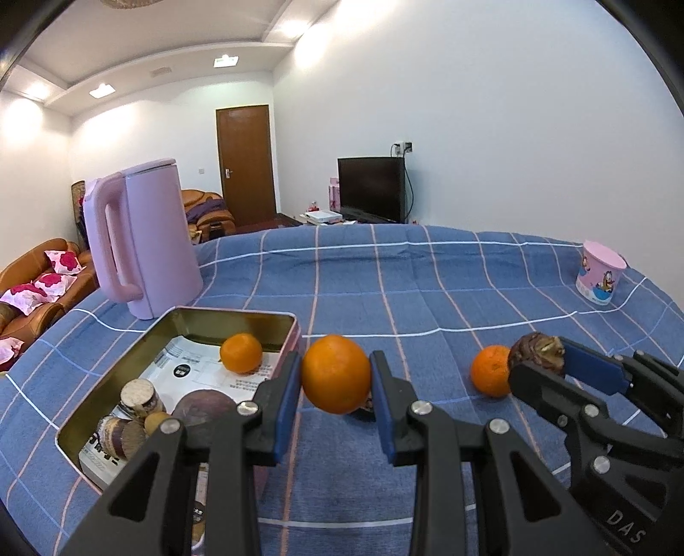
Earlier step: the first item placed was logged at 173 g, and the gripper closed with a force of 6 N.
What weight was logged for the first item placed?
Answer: 173 g
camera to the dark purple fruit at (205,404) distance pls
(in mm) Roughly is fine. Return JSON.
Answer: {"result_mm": 134}
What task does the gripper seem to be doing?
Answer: Picking up or moving round fruit
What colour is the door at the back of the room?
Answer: Brown
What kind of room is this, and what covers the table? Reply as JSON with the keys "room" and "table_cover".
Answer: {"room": "living room", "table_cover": "blue cloth with striped lines"}
